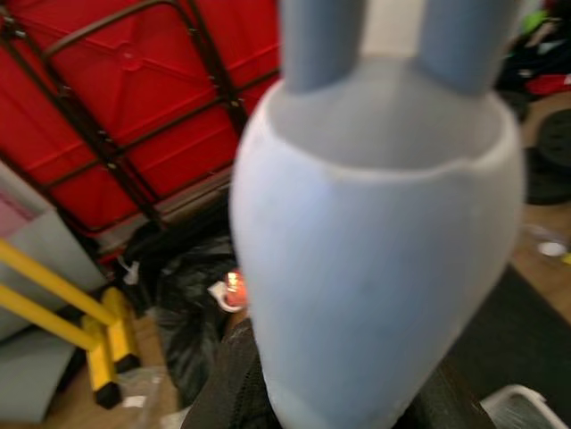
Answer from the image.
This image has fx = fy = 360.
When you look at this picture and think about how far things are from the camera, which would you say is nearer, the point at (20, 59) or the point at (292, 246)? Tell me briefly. The point at (292, 246), I think.
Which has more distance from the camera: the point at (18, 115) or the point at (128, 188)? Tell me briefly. I'd go with the point at (128, 188).
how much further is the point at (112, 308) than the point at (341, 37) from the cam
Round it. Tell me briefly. 1.05 m more distance.
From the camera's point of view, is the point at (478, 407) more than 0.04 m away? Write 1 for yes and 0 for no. 1
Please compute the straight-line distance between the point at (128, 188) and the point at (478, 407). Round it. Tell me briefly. The distance is about 1.08 m.
